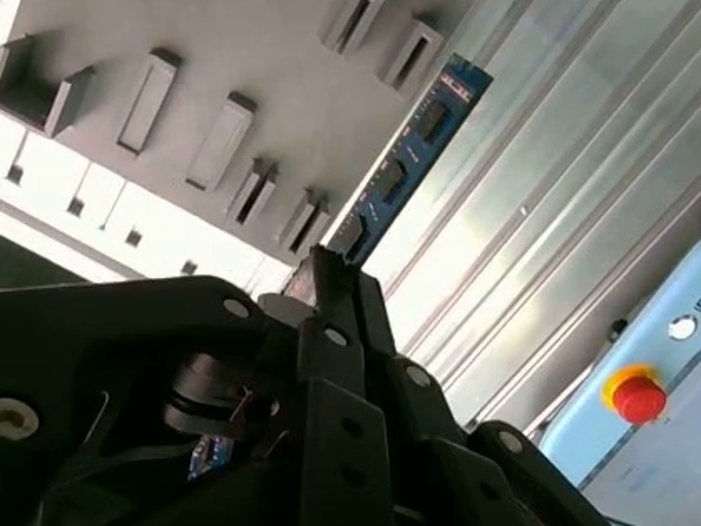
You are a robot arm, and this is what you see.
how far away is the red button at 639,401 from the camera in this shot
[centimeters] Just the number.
40.5
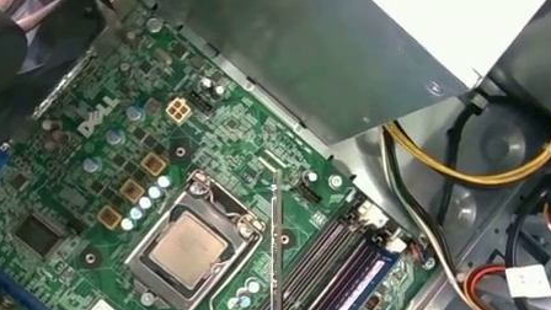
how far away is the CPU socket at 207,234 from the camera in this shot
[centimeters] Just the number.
26.2
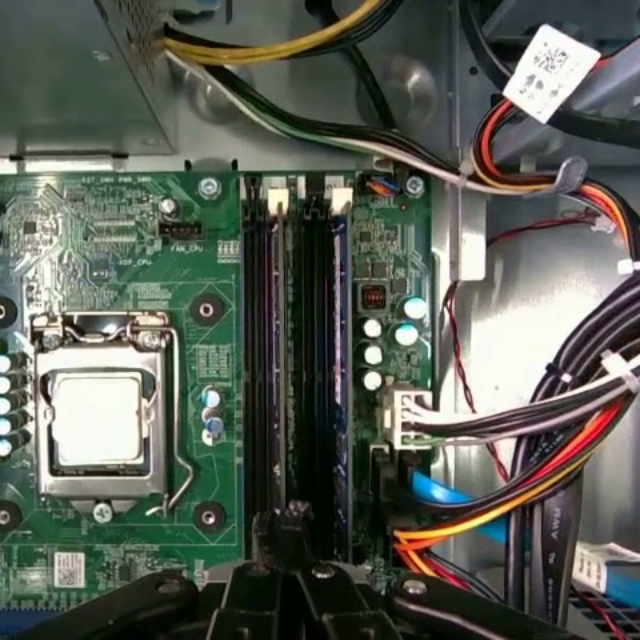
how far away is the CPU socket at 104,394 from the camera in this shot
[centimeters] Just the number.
18.5
